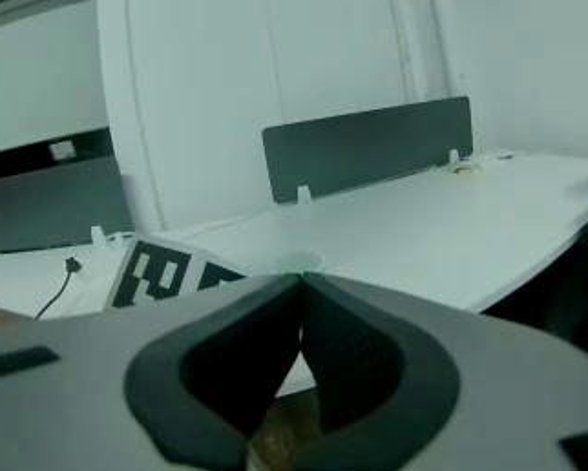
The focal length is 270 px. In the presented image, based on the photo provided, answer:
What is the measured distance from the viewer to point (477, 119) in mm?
921

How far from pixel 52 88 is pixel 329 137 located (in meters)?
1.090

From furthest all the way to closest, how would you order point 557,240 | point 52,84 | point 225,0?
point 52,84 → point 225,0 → point 557,240

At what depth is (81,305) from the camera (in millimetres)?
505

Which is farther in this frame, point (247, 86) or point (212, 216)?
point (212, 216)

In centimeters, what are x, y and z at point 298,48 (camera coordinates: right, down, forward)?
(1.1, -61.3, 77.7)

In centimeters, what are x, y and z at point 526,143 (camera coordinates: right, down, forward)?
(90.6, -29.1, 83.9)

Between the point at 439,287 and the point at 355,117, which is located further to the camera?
the point at 355,117

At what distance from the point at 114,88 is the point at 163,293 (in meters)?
0.834

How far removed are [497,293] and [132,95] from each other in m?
1.005

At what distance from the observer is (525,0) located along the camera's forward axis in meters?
0.551

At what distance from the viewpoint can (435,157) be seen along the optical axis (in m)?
0.908

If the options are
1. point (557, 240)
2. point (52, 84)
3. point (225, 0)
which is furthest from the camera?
point (52, 84)

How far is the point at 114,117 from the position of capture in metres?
0.725

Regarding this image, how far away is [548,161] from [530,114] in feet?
0.688

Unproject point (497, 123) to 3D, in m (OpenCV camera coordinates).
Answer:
(0.848, -0.407, 0.916)

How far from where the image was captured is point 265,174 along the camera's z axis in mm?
909

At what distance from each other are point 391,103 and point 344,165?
35.0cm

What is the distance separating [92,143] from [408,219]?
1.116 metres

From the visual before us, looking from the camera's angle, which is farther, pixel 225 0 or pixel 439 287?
pixel 225 0

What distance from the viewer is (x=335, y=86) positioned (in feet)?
2.796

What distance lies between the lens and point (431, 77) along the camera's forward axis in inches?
35.19

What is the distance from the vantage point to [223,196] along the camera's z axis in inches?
35.63
